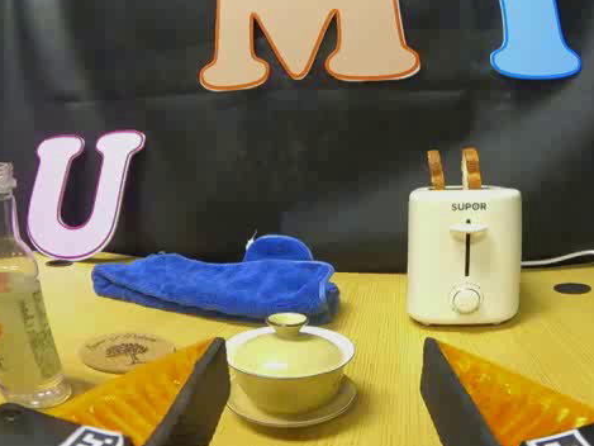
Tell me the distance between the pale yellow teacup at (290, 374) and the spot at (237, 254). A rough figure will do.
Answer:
The vector from the pale yellow teacup at (290, 374) to the spot at (237, 254) has a length of 56 cm.
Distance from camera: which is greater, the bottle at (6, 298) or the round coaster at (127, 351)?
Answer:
Given the bottle at (6, 298) and the round coaster at (127, 351), the farther one from the lens is the round coaster.
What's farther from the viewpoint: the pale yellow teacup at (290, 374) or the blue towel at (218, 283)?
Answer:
Comparing the blue towel at (218, 283) and the pale yellow teacup at (290, 374), the more distant object is the blue towel.
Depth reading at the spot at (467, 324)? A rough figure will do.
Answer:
The distance from the camera to the spot at (467, 324) is 44 cm.
